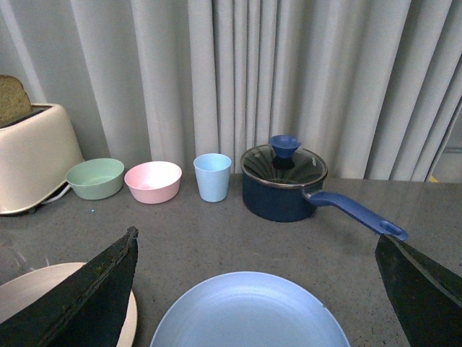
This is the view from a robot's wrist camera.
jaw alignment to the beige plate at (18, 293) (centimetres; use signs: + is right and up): (-28.8, -24.9)
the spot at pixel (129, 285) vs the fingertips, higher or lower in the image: lower
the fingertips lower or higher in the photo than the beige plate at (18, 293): higher
